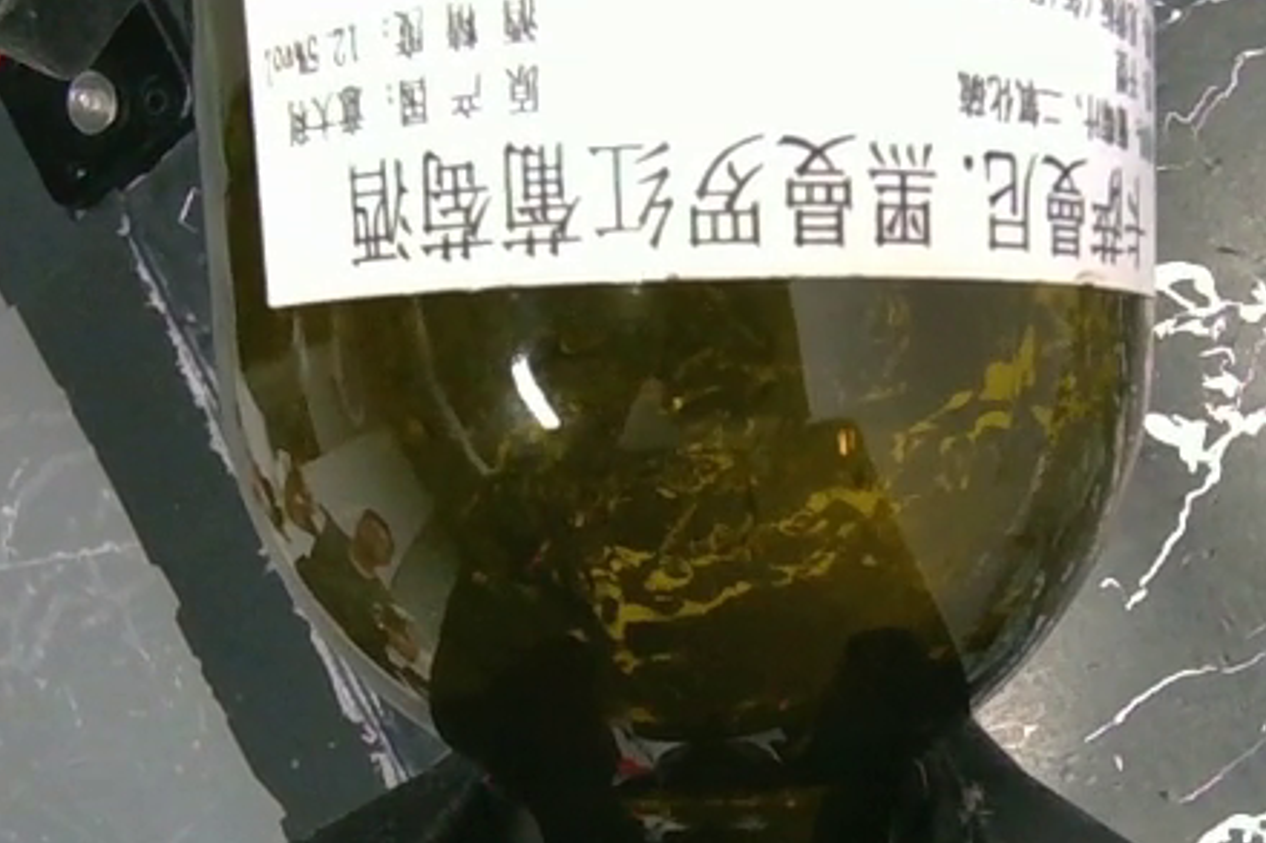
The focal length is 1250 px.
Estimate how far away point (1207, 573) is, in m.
0.33
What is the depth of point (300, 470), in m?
0.09
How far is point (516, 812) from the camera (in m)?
0.10
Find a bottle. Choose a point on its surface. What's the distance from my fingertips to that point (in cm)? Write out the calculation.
Where the fingertips would meet: at (730, 699), depth ≈ 14.9 cm
Bottle: at (680, 179), depth ≈ 7.4 cm
Forward = object depth - fingertip depth = 7.4 - 14.9 = -7.5 cm
Right of the fingertips ≈ 0.1 cm
Down from the fingertips ≈ -4.0 cm
Distance = √(forward² + right² + down²) = √((-7.5)² + 0.1² + (-4.0)²) = 8.5 cm
